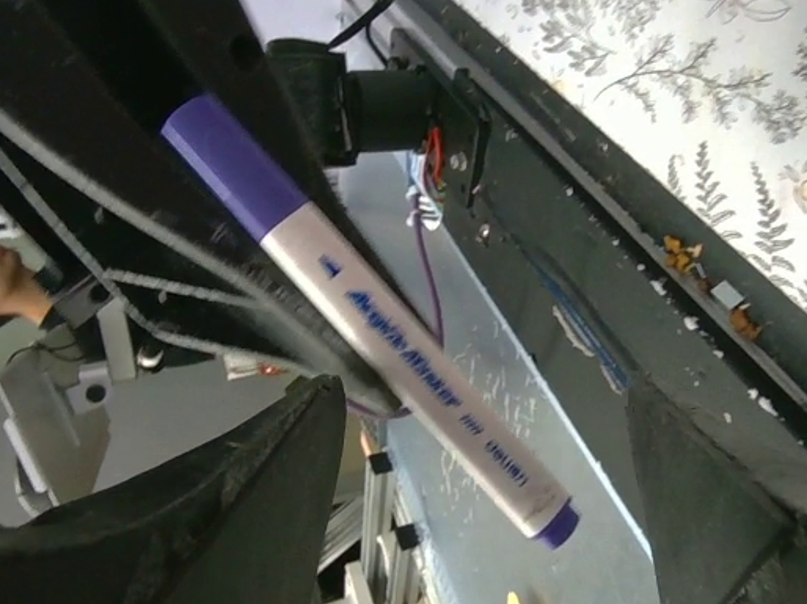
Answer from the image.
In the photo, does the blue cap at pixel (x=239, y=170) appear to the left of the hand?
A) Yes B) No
A)

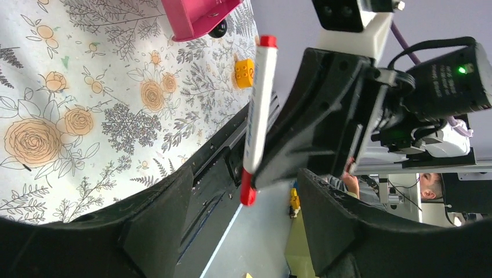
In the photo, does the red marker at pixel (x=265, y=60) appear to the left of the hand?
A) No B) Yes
A)

